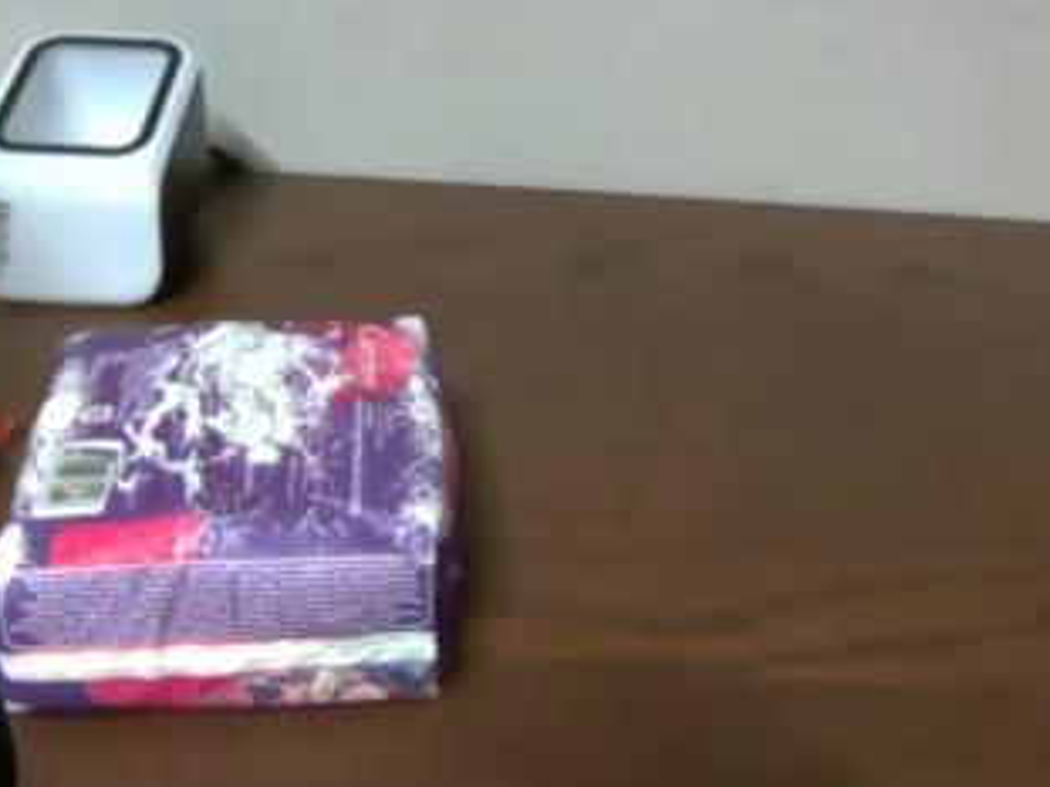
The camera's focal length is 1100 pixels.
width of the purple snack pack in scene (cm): 11
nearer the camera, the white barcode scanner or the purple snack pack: purple snack pack
